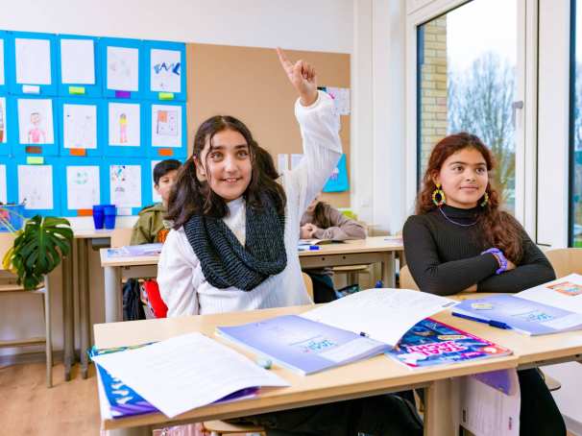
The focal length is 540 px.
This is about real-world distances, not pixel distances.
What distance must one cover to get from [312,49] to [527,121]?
1896mm

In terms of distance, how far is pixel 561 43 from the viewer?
8.91ft

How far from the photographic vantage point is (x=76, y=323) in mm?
3551

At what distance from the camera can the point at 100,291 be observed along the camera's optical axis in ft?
12.4

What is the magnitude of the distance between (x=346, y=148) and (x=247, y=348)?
3.50 metres

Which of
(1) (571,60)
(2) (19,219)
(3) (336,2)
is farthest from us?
(3) (336,2)

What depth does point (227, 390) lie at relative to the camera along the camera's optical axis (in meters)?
0.75

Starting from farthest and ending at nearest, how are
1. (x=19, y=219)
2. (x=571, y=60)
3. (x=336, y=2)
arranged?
1. (x=336, y=2)
2. (x=19, y=219)
3. (x=571, y=60)

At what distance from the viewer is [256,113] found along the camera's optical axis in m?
4.08

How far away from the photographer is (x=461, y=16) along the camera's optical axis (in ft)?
11.8

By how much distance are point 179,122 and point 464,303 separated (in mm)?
2975

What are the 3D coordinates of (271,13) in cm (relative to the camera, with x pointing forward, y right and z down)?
(411, -15, -156)

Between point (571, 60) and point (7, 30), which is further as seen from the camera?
point (7, 30)

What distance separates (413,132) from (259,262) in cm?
296

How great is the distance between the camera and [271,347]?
0.98 metres

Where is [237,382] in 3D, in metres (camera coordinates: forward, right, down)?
(0.77, -0.08, 0.24)

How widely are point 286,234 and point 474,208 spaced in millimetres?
684

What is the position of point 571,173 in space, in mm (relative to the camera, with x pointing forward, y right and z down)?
(2721, 1423, -226)

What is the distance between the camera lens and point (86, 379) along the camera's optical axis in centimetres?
318

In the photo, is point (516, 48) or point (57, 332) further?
point (57, 332)

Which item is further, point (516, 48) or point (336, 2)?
point (336, 2)

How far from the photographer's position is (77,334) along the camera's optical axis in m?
3.59

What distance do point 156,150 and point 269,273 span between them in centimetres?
262
